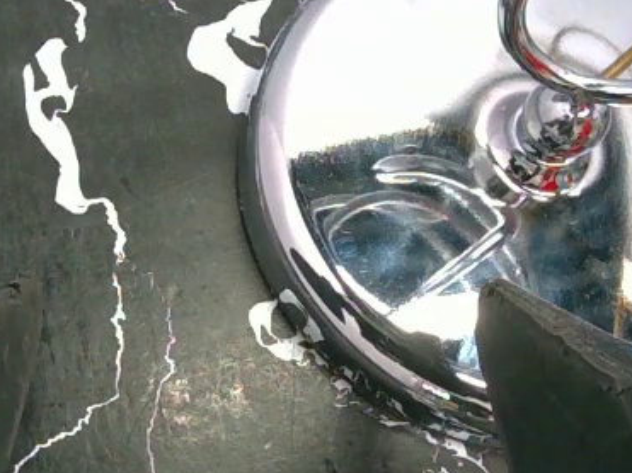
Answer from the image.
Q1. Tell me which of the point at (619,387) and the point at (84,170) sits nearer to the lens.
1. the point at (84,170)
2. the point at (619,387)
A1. 2. the point at (619,387)

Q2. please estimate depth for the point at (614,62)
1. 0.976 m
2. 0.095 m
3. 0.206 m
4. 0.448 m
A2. 3. 0.206 m

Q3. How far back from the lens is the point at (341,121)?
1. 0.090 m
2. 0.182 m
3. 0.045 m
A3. 2. 0.182 m

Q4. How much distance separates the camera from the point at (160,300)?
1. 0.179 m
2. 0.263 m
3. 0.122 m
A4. 1. 0.179 m

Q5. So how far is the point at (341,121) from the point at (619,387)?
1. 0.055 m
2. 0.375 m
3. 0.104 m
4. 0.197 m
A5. 3. 0.104 m

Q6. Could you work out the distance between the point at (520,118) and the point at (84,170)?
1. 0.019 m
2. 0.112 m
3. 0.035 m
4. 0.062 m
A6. 2. 0.112 m

